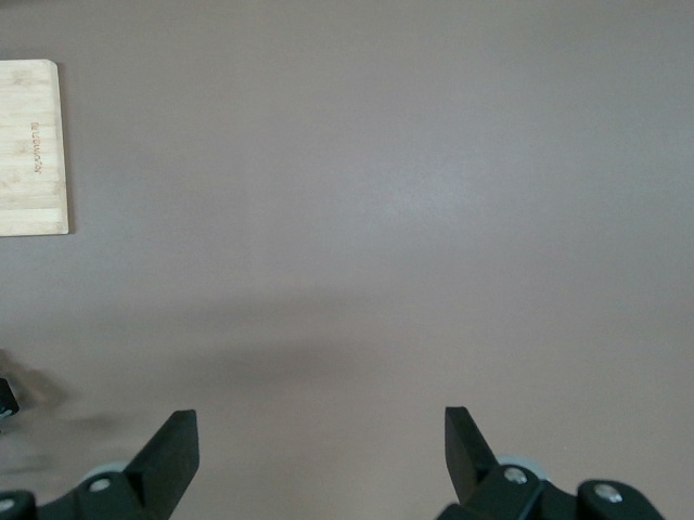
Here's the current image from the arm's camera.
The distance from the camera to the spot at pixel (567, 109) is 57.5 cm.
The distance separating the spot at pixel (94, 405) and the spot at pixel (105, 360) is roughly 7.1 cm.
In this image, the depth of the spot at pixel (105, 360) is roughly 60.8 cm.
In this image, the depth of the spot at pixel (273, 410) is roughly 60.8 cm.
